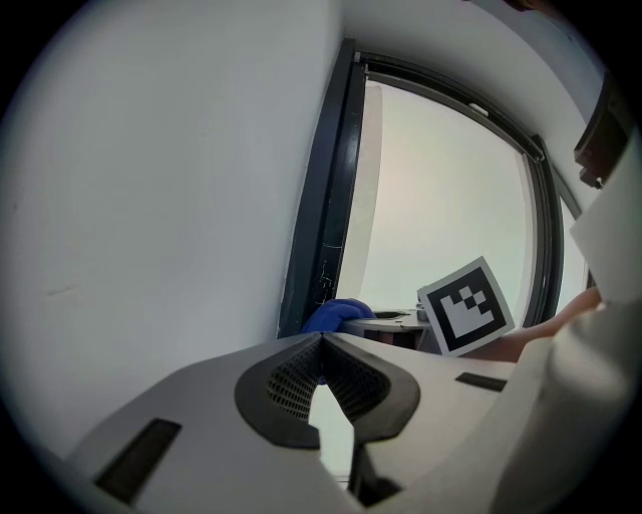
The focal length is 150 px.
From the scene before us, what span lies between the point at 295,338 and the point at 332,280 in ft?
0.496

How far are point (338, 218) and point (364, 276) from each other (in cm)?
14.8

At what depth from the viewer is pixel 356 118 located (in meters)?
0.241

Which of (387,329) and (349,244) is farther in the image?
(349,244)

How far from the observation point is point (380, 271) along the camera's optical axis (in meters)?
0.319

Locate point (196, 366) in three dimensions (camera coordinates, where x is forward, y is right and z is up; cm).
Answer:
(4.9, -5.9, -5.1)

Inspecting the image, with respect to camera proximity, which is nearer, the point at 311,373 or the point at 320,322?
the point at 311,373

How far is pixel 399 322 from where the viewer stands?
135 mm

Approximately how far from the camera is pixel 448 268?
1.021ft

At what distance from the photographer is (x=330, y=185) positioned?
238 mm

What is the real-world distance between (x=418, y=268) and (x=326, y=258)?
23.0cm

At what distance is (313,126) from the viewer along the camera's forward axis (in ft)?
0.668

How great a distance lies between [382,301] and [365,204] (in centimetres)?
22.1

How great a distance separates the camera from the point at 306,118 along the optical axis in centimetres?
17.8

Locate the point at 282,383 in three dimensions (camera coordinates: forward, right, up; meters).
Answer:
(0.062, -0.020, -0.063)

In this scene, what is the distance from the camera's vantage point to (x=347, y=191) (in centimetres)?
24.0

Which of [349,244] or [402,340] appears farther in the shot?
[349,244]

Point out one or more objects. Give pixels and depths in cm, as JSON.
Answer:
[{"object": "blue cloth", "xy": [336, 314], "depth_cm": 16.9}]
